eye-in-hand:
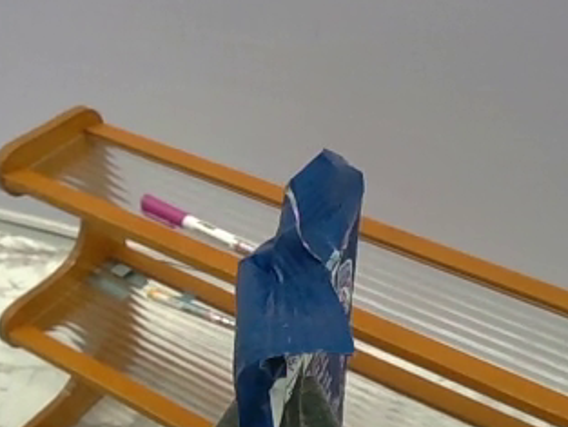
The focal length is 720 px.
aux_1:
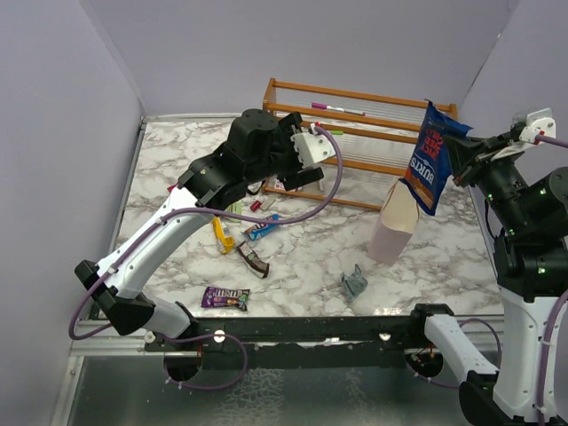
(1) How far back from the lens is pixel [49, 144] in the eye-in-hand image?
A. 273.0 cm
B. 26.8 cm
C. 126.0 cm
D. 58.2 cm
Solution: D.
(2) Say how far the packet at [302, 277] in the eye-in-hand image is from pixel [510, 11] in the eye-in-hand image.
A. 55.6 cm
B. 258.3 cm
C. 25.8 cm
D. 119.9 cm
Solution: A.
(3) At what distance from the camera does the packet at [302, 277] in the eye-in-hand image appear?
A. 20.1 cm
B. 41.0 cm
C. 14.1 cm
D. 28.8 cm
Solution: C.
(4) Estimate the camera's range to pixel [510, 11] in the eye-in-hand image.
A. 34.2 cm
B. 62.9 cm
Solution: B.
